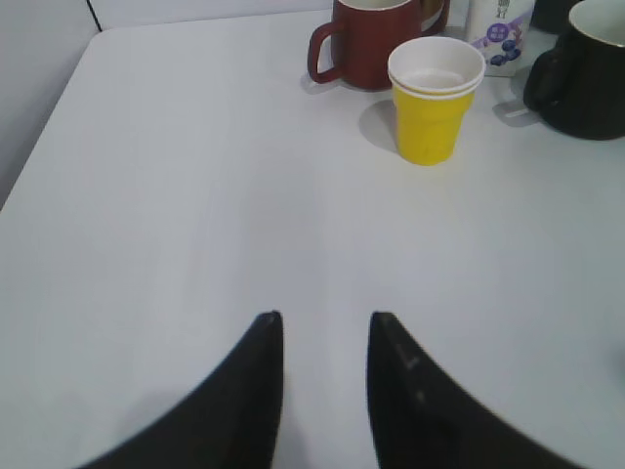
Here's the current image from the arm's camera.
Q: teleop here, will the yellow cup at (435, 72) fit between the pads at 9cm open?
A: Yes
